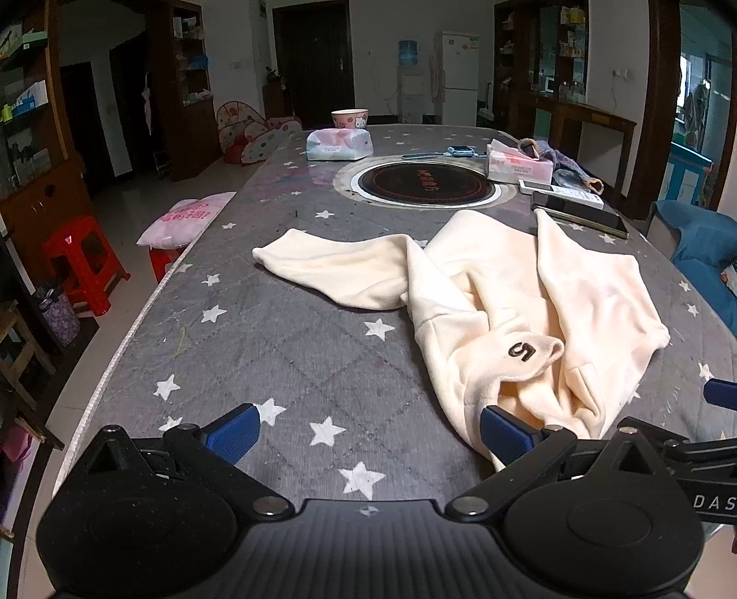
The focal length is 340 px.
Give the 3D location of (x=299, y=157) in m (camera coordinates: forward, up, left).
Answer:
(0.708, 0.383, 0.163)

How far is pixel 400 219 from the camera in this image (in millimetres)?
421

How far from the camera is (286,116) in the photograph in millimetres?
3656

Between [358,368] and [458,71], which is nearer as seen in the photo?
[358,368]

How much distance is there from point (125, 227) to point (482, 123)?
4.436m

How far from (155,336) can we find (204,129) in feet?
13.014

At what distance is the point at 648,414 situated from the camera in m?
0.190

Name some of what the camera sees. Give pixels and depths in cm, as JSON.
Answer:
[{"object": "round induction plate", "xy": [424, 184], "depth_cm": 53.4}, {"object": "phone", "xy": [578, 214], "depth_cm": 41.9}, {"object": "grey star-patterned table", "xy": [286, 350], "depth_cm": 25.9}, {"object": "cream sweatshirt", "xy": [530, 295], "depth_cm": 28.1}]

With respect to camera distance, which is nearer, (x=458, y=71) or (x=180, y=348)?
(x=180, y=348)

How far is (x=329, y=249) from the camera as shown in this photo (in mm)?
357

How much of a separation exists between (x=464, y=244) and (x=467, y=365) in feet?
0.593

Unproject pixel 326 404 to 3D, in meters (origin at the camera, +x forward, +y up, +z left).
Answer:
(0.221, -0.053, 0.029)

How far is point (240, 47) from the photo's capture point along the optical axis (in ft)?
9.093

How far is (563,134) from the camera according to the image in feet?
8.073

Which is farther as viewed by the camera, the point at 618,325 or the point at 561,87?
the point at 561,87

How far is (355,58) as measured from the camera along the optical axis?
11.722 feet

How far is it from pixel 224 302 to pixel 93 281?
5.306ft

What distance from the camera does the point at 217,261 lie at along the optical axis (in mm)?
370
